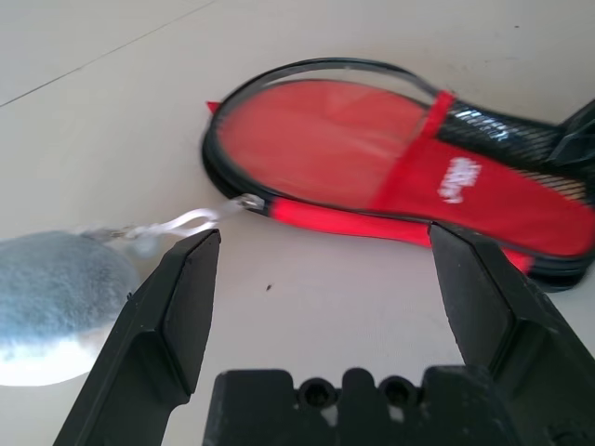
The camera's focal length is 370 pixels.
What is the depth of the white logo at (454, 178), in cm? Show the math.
True size ~ 1.7 cm
Edges: (445, 175), (471, 186)
Size in the image = sqrt((471 - 445)**2 + (186 - 175)**2) = 28 px
Depth = focal length * true size / size in the image = 370 * 1.7 / 28 = 22.5 cm
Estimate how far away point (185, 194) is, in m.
0.263
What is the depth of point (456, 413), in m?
0.057
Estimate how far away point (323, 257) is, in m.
0.232
